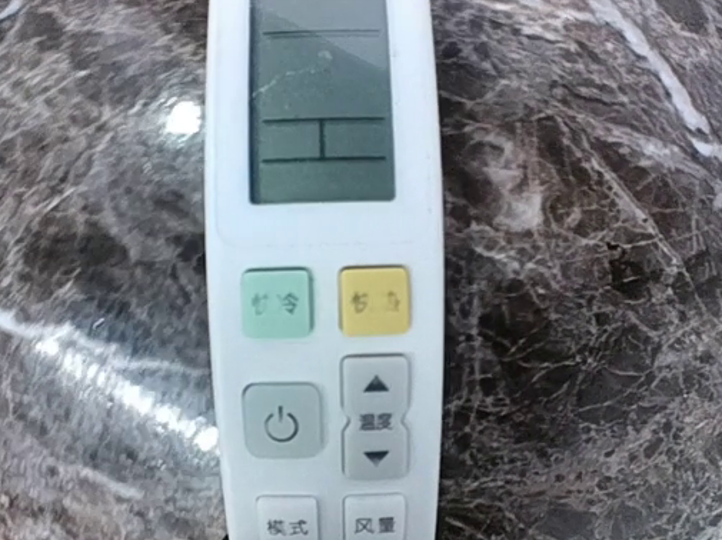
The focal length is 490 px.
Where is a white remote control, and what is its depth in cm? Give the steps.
Pixel: (323, 192)
Edge pixels: (209, 305), (442, 305)
Apparent size = 442 - 209 = 233 px
Physical size ≈ 3.5 cm
Distance from the camera = focal length × physical size / apparent size = 490 × 3.5 / 233 = 7.4 cm
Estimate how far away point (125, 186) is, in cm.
9.3
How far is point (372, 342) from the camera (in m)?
0.072
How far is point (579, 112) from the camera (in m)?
0.084
